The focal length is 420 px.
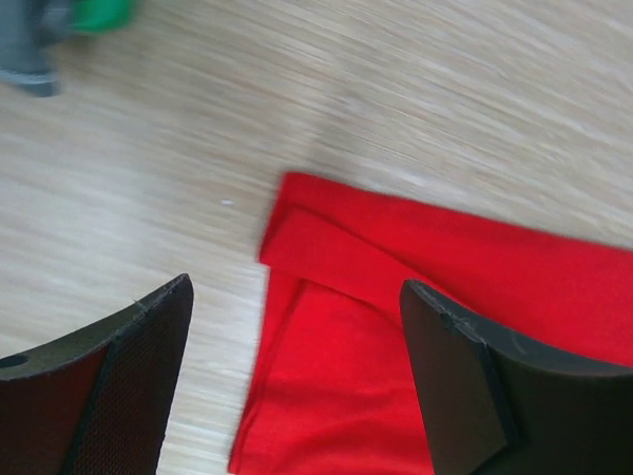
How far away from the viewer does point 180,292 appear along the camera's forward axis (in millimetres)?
133

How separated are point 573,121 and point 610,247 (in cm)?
9.3

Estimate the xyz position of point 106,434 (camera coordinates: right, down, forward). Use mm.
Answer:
(-43, 40, 82)

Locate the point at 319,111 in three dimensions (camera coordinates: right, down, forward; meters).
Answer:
(0.001, -0.076, 0.251)

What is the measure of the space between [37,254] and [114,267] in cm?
4.7

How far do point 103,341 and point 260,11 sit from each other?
0.698ft

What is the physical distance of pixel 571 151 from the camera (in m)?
0.273

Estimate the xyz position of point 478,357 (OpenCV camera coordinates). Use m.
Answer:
(0.034, 0.025, 0.086)

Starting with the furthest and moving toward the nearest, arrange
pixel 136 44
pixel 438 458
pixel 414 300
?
pixel 136 44
pixel 414 300
pixel 438 458

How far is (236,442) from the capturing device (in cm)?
29.2

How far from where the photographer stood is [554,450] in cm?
6.3

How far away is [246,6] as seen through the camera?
23.4 cm

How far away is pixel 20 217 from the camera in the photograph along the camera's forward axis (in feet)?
0.803

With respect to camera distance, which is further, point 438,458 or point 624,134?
point 624,134

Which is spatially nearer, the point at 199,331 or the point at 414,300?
the point at 414,300

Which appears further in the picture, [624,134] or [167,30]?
[624,134]

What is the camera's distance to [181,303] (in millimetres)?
133

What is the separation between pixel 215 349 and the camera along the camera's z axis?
0.906 ft

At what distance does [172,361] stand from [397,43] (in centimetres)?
21.7

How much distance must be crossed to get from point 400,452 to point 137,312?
0.862 ft

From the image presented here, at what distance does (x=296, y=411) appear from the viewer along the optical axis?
0.944 feet

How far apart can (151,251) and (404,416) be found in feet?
0.684

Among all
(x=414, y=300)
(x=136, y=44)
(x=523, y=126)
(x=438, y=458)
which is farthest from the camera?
(x=523, y=126)
